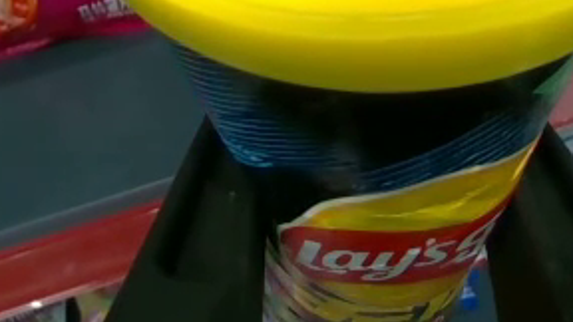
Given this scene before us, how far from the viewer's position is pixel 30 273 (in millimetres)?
363

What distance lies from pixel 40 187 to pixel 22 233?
3.1 cm

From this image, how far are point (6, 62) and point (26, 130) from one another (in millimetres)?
83

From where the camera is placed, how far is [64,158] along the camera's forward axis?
39.3 cm

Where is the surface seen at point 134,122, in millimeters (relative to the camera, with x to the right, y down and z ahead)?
(-93, -25, 403)

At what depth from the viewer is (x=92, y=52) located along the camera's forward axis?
461 mm

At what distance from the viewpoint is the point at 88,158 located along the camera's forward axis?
15.32 inches

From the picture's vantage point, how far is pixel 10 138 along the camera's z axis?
1.362ft

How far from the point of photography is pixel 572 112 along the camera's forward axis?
394mm

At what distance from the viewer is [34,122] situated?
421mm

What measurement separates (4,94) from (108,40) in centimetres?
7.8

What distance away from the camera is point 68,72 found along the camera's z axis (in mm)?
450

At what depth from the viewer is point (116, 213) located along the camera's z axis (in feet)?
1.18

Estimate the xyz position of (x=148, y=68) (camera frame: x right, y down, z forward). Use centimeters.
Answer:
(-9.3, -6.3, 43.7)

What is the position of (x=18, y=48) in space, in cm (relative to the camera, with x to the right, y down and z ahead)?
(-19.2, -8.1, 46.8)
